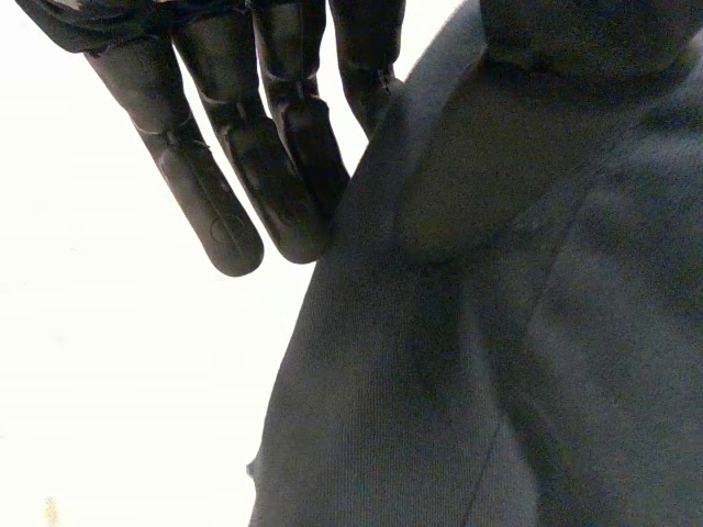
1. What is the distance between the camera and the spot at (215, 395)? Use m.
0.516 metres.
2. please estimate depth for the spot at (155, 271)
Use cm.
62.9 centimetres.
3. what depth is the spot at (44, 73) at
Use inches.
21.1 inches.
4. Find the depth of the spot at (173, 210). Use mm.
631 millimetres.
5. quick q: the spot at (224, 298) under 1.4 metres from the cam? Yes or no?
Yes.
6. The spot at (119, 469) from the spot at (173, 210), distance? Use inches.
14.2 inches.
